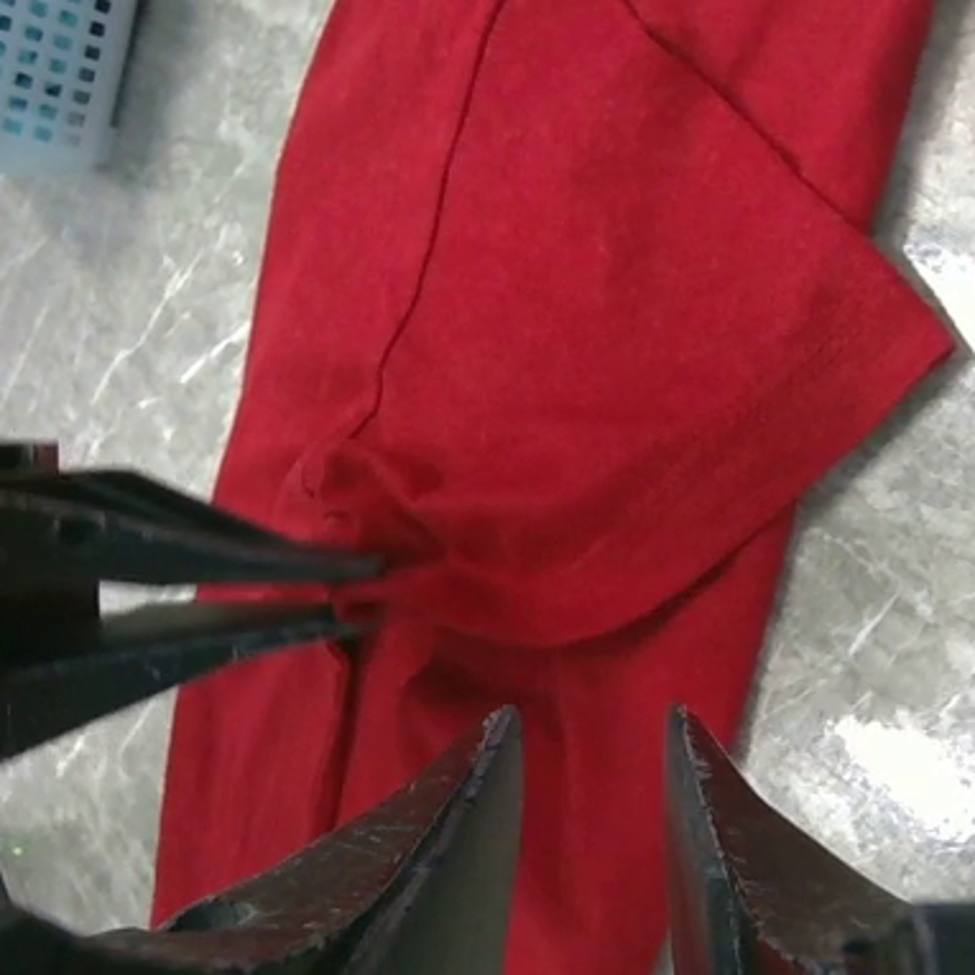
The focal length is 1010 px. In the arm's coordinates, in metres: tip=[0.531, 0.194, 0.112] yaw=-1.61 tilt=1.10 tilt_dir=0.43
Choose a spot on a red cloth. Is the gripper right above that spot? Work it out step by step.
Red cloth: pixel (585, 312)
Going straight down, the gripper lands at: (885, 705)
Error right in the image ~ -0.082 m
Error up in the image ~ 0.102 m
Image right, in the arm's axes = (cos(yaw), sin(yaw)) = (cos(-1.61), sin(-1.61)) = (-0.039, -0.999)
Image up, in the arm's axes = (-sin(yaw), cos(yaw)) = (0.999, -0.039)
Move = error right * image right + error up * image up = -0.082 * (-0.039, -0.999) + 0.102 * (0.999, -0.039) = (0.105, 0.078) m
Goal = tip + move = (0.531, 0.194) + (0.105, 0.078) = (0.636, 0.272) m
Length of the move = sqrt(0.105**2 + 0.078**2) = 0.131 m
Lined up (within 0.02 m)? 0.131 >= 0.02, so no
